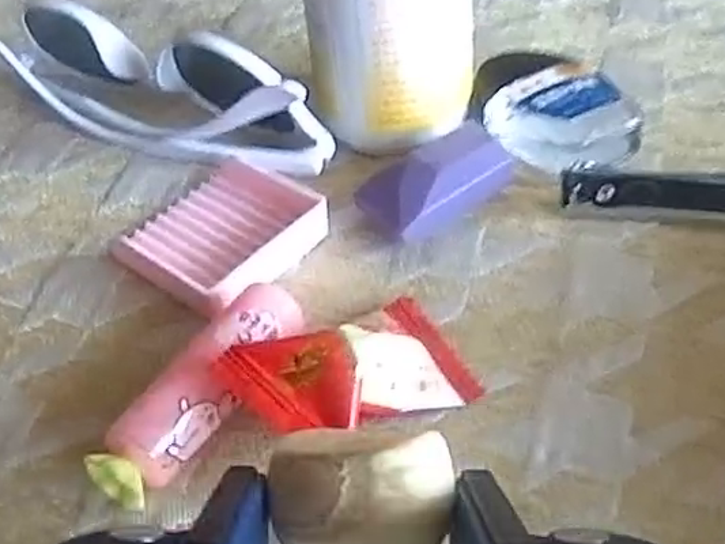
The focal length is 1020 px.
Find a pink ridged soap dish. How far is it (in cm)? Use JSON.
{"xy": [221, 233], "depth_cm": 25.8}
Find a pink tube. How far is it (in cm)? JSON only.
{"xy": [199, 393], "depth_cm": 20.5}
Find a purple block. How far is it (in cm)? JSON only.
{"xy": [435, 178], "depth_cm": 25.0}
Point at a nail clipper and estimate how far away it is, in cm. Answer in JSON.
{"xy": [665, 196], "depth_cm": 25.2}
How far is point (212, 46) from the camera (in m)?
0.261
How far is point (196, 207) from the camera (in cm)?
26.7
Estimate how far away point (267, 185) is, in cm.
26.4
